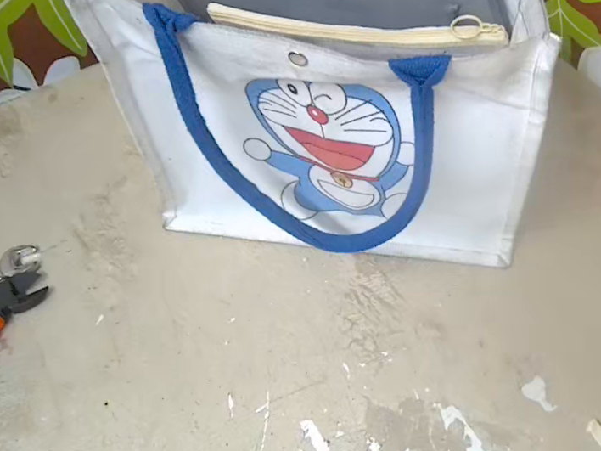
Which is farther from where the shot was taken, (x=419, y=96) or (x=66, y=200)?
(x=66, y=200)

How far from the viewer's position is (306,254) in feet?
1.774

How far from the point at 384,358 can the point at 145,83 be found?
0.258 m

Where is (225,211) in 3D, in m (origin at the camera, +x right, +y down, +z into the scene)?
(-0.058, -0.012, 0.549)

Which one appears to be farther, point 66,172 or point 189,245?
point 66,172

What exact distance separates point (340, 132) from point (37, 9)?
0.439 metres

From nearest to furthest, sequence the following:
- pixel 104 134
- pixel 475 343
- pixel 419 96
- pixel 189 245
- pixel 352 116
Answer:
1. pixel 419 96
2. pixel 352 116
3. pixel 475 343
4. pixel 189 245
5. pixel 104 134

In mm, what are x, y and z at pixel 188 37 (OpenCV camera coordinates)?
(-59, -102, 370)

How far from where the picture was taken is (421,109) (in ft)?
1.143

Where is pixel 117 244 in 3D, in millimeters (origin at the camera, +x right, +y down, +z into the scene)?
(-149, 16, 575)

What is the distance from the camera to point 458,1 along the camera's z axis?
0.443 m

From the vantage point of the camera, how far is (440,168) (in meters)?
0.433

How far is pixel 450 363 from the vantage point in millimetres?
458

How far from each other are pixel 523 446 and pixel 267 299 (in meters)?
0.242

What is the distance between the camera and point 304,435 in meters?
0.448

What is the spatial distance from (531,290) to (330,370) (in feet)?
0.617

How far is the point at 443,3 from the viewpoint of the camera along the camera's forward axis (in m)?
0.450

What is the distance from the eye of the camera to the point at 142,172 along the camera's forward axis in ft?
2.038

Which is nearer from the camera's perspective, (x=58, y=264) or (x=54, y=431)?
(x=54, y=431)

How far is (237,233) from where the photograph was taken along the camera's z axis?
557 mm

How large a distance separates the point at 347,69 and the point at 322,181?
15.9 cm

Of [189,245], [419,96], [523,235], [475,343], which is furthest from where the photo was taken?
[189,245]

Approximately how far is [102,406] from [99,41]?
0.247 meters
